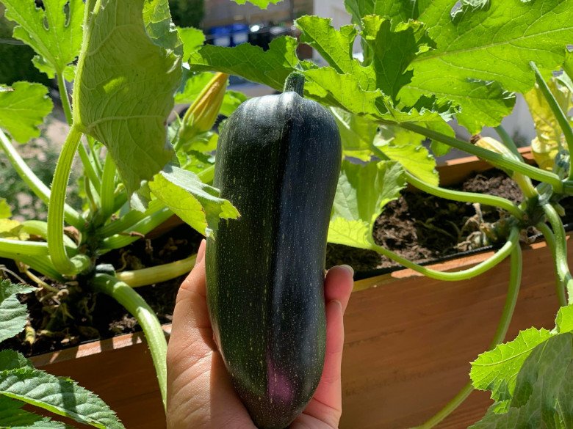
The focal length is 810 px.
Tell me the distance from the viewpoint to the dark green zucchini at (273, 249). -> Somewhere near 46.3 centimetres.
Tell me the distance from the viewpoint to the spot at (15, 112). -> Somewhere near 63.1 centimetres.
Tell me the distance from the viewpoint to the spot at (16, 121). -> Somewhere near 64.0 centimetres.
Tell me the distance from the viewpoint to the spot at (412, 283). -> Somewhere near 60.2 centimetres.
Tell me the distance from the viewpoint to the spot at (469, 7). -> Somewhere near 53.3 centimetres.
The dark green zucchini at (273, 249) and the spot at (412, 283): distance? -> Approximately 17.5 centimetres.
